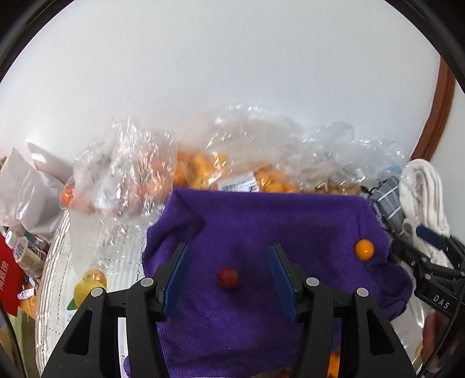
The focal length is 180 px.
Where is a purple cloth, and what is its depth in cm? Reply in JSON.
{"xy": [261, 229], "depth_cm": 24.0}
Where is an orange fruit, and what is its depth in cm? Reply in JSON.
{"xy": [364, 249], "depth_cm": 20.1}
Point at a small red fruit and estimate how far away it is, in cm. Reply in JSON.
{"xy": [228, 277], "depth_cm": 17.1}
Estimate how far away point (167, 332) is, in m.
0.12
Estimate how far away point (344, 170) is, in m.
0.26
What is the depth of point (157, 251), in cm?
17.2
